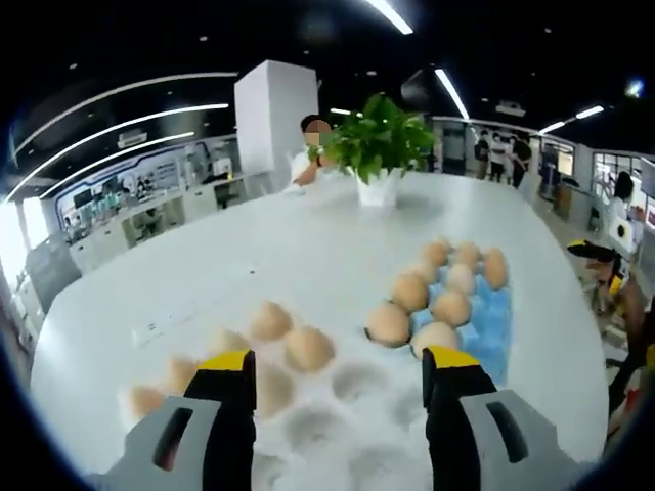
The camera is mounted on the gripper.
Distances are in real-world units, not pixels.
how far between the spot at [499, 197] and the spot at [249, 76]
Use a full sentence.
The spot at [499, 197] and the spot at [249, 76] are 3.80 meters apart.
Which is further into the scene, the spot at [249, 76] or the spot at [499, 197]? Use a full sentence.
Of the spot at [249, 76] and the spot at [499, 197], the one with the larger depth is the spot at [249, 76].
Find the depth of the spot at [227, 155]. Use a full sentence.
Looking through the camera, the spot at [227, 155] is about 4.70 meters away.
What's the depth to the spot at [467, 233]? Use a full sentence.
The scene depth at the spot at [467, 233] is 0.45 meters.
